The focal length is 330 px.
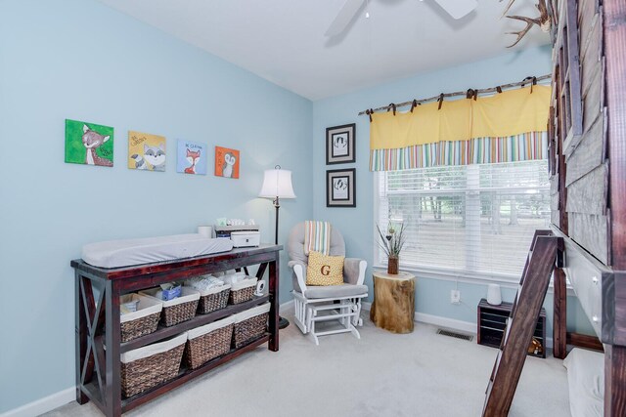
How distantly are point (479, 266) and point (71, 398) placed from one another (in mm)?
3348

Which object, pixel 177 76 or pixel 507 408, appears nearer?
pixel 507 408

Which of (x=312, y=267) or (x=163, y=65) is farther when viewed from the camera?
(x=312, y=267)

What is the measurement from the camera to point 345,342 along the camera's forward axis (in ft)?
9.35

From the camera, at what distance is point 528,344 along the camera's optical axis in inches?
52.4

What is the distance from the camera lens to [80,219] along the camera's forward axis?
207cm

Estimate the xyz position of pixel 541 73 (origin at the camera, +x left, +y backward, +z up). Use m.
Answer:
(-1.94, -2.77, 1.15)

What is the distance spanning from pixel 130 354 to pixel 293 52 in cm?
258

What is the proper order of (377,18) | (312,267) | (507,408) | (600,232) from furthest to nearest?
(312,267)
(377,18)
(507,408)
(600,232)

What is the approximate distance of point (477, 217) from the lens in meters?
3.14

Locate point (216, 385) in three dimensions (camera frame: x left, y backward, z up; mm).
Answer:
(649, -2195, -1193)

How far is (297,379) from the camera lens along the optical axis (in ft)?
7.43

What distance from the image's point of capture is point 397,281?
3.07 m

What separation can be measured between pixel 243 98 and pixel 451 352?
2.97m

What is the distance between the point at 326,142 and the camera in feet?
13.3

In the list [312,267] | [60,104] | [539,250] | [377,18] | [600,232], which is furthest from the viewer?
[312,267]

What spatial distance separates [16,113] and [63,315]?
122cm

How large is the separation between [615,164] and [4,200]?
8.27 feet

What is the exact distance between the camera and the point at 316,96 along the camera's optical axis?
4008mm

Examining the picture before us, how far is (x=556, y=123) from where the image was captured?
5.68 ft

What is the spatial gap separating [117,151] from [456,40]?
275cm

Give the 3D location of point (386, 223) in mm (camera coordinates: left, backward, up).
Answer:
(-832, -3670, -165)

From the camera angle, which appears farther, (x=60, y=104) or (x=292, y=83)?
(x=292, y=83)
